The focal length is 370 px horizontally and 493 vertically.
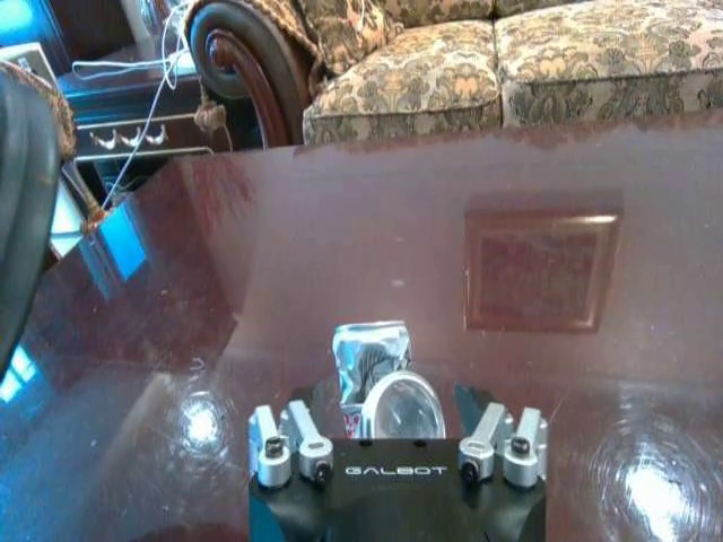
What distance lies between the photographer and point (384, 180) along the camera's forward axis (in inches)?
19.66

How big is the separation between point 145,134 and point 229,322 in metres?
1.242

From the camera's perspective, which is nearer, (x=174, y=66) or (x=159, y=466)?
(x=159, y=466)

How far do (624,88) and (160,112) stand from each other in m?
1.346

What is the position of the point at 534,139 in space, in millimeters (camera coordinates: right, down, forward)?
(237, -145, 509)

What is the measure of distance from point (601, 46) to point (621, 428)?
0.832 m

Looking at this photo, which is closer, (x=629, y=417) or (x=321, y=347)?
(x=629, y=417)

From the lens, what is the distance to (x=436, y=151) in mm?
530

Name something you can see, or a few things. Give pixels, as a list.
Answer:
- crushed bottle (369,359)

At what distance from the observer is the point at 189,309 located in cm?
37.2

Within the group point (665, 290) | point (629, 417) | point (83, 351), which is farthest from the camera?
point (83, 351)

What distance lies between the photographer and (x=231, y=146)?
1.214 meters

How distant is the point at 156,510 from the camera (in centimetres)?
23.4

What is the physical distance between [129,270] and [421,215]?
0.353 meters

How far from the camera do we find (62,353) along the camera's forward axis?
356 millimetres

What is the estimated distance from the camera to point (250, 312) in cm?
35.6

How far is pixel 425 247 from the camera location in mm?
382

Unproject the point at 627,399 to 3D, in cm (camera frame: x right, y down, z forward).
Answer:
(16.9, 5.9, 23.5)
